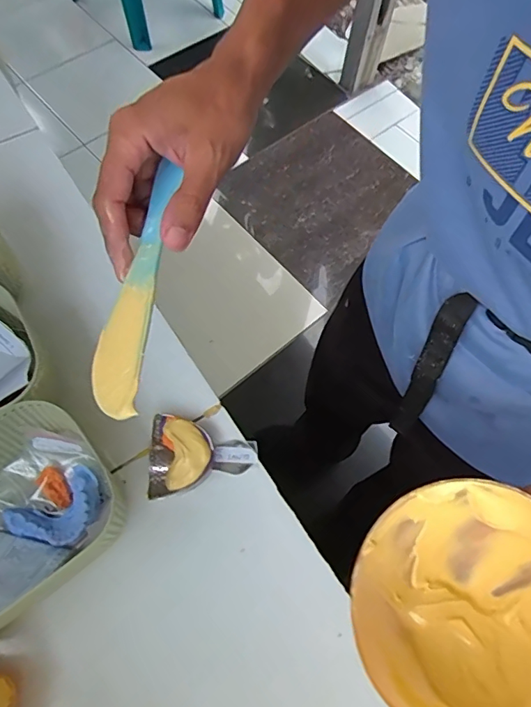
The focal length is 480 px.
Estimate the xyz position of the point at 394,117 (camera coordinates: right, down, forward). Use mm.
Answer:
(474, -868, 1768)

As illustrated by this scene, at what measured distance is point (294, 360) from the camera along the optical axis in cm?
137.9

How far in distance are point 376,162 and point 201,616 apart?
1634 millimetres

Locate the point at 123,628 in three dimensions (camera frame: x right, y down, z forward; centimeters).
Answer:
(-10.4, 20.1, 35.2)

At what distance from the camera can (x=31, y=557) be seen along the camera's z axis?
350 mm

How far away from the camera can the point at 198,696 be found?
1.132 ft

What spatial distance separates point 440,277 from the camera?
0.38 meters

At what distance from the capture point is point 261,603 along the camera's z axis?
1.229 feet

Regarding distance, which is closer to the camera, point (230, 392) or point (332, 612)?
point (332, 612)

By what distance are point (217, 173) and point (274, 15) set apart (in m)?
0.11

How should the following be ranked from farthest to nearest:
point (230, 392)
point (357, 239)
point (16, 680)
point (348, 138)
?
1. point (348, 138)
2. point (357, 239)
3. point (230, 392)
4. point (16, 680)

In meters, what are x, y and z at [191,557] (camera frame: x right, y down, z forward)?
(-0.058, 0.161, 0.381)

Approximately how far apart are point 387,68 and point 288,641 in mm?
2428

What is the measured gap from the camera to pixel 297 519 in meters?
0.40

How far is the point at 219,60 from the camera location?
0.29 m

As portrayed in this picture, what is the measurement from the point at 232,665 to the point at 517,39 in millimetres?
416

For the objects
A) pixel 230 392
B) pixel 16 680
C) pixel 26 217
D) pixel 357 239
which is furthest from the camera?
pixel 357 239

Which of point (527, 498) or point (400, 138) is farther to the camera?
point (400, 138)

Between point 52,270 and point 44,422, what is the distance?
0.787ft

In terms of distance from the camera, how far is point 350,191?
1.61m

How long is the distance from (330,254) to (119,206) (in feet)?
4.27

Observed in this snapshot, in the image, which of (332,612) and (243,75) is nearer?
(243,75)

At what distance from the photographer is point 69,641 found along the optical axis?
1.122ft
